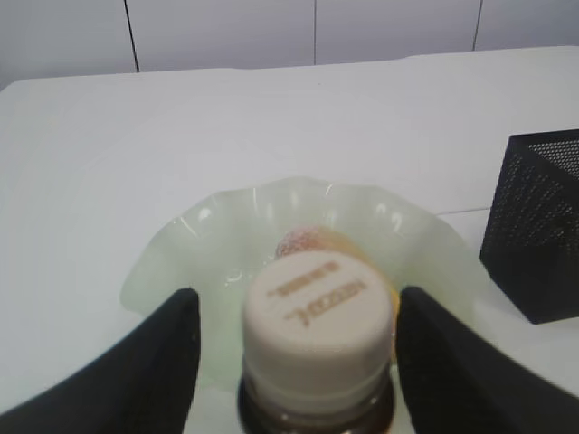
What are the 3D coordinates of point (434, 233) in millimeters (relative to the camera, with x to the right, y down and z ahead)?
(102, 22, 316)

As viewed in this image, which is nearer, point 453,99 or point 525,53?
point 453,99

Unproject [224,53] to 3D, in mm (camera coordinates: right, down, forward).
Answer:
(-144, -324, 976)

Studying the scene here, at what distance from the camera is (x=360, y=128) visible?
62.6cm

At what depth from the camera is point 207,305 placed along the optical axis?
309 mm

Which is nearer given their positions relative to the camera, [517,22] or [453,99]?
[453,99]

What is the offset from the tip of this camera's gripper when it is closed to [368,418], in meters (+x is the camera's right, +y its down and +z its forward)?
(0.014, 0.013, -0.027)

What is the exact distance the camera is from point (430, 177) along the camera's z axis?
49.6 cm

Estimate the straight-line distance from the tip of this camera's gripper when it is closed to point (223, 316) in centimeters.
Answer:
20.0

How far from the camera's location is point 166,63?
96.3 centimetres

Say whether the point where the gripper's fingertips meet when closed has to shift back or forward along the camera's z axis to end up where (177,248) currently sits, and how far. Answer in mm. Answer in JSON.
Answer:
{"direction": "forward", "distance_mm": 193}

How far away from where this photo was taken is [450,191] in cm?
46.9

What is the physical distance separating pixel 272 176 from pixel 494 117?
35.8 centimetres

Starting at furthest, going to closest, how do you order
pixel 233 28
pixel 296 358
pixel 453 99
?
pixel 233 28 > pixel 453 99 > pixel 296 358

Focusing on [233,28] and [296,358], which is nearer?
[296,358]

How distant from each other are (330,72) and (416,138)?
360 millimetres

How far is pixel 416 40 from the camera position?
1.04 metres

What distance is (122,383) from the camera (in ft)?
0.25

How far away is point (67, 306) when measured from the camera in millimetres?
333

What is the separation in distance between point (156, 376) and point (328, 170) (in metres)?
0.44

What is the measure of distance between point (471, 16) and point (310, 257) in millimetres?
1116

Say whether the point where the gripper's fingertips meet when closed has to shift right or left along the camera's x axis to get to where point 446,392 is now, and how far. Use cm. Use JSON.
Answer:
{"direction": "right", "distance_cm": 2.8}

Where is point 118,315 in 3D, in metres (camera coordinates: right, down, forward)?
(-0.125, 0.082, 0.325)

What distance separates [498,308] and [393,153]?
0.890ft

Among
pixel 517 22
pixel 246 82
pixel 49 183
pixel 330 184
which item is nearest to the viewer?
pixel 330 184

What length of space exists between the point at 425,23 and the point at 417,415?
107.0cm

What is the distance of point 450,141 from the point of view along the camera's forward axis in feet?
1.91
